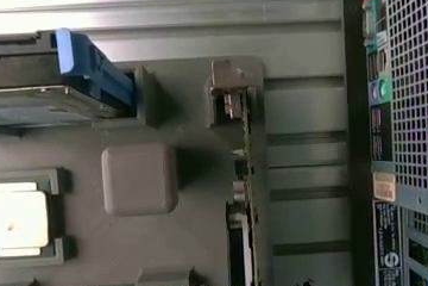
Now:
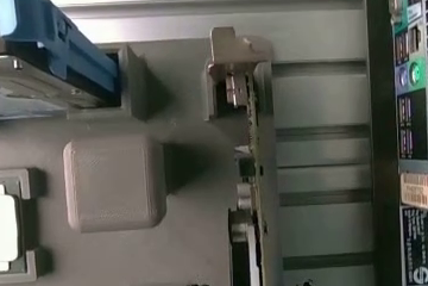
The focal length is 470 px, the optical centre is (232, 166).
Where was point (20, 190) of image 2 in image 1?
[50, 186]
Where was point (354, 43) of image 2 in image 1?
[334, 60]
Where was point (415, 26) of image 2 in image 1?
[382, 50]
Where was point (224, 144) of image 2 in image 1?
[222, 148]
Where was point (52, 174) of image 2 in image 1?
[77, 174]
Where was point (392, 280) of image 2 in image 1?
[367, 264]
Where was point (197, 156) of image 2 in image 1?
[200, 158]
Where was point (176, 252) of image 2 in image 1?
[182, 239]
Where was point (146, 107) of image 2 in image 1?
[157, 117]
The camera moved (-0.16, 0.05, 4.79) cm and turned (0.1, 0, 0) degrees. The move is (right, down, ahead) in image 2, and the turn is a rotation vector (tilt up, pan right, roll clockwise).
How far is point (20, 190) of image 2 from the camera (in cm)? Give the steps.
In image 1: (50, 186)
Lens distortion: small
Without the rotation = (50, 186) rotated by (-0.1, 0, 0) degrees = (50, 187)
Shift in x = 50 - 20 = 30 px
Pixels from centre = 50 - 232 = -182 px
Depth = (focal length * move right - pixels from centre * move ahead) / shift = (470 * (-0.16) - (-182) * 4.79) / 30 = (-75.2 - (-871.78)) / 30 = 796.58 / 30 = 26.6 cm
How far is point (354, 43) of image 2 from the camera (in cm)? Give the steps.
In image 1: (334, 60)
Lens distortion: small
Without the rotation = (334, 60) rotated by (-0.1, 0, 0) degrees = (334, 61)
Shift in x = 334 - 354 = -20 px
Pixels from centre = 334 - 232 = 102 px
Depth = (focal length * move right - pixels from centre * move ahead) / shift = (470 * (-0.16) - 102 * 4.79) / (-20) = (-75.2 - 488.58) / (-20) = -563.78 / (-20) = 28.2 cm
